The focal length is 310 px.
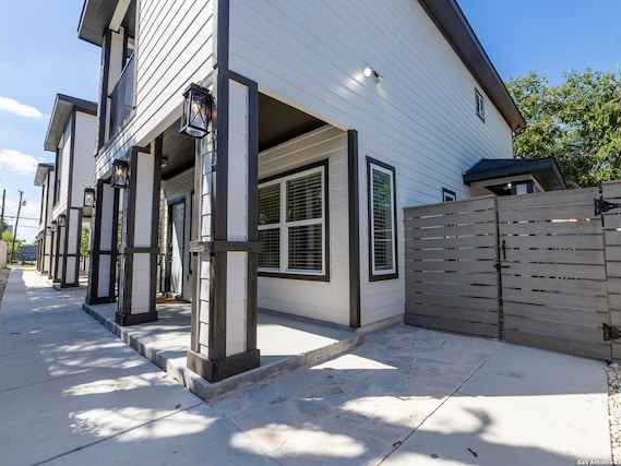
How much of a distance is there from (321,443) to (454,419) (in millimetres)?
936

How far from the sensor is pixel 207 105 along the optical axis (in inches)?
103

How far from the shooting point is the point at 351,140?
13.0 feet

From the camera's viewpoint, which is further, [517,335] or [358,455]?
[517,335]

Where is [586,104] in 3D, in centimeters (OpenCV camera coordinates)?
(1186, -552, 1267)

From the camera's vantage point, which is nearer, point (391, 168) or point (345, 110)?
point (345, 110)

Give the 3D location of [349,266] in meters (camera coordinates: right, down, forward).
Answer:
(0.51, 0.43, 3.87)

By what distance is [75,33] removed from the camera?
6.78 metres

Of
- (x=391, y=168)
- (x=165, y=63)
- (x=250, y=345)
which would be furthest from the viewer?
(x=391, y=168)

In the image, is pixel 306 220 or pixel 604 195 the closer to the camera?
pixel 604 195

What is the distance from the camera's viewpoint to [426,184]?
558cm

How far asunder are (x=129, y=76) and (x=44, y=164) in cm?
1475

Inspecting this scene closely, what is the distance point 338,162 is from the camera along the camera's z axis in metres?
4.13

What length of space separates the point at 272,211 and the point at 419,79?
3.74 metres

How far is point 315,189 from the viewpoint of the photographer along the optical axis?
449cm

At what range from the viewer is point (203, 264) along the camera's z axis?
8.66 feet

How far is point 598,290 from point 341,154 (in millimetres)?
3247

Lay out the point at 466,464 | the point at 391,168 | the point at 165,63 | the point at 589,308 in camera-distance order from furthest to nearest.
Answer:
the point at 391,168 → the point at 165,63 → the point at 589,308 → the point at 466,464

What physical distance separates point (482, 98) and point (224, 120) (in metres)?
8.94

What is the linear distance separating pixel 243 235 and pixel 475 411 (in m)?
2.21

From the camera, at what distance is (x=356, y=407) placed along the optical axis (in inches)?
87.1

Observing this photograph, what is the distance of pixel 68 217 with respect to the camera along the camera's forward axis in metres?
10.0

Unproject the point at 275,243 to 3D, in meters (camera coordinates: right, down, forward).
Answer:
(-0.57, 0.18, 5.12)
